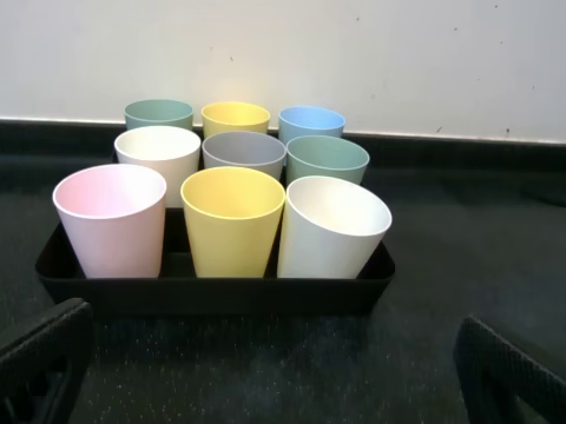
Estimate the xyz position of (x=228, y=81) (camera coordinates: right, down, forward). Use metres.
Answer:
(-0.066, -0.156, 0.453)

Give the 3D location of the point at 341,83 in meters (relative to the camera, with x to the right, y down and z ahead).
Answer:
(0.070, -0.158, 0.473)

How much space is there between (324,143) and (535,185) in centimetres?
34.8

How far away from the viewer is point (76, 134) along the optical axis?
1.517ft

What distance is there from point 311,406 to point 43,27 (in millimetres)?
463

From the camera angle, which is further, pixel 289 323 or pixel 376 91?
pixel 376 91

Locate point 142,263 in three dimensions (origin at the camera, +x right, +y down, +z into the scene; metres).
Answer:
(-0.100, 0.036, 0.265)

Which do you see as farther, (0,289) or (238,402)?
(0,289)

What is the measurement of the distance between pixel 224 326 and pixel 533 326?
0.808 ft

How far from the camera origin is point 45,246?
0.258 meters

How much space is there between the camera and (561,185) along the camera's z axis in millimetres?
555

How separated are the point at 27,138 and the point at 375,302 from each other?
17.81 inches

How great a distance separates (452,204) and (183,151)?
0.326 metres

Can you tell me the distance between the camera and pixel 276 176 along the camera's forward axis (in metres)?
0.342

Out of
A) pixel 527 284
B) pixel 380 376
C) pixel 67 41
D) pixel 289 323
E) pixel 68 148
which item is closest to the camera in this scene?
pixel 380 376

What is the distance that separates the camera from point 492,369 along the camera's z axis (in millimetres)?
83

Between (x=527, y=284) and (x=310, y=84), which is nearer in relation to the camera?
(x=527, y=284)

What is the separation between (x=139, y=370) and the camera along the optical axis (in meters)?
0.243

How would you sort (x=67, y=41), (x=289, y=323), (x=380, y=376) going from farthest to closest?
1. (x=67, y=41)
2. (x=289, y=323)
3. (x=380, y=376)

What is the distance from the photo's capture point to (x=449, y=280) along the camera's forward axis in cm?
35.6

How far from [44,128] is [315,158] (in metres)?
0.341

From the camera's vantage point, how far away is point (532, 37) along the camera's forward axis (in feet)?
1.573

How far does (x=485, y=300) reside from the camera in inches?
13.30
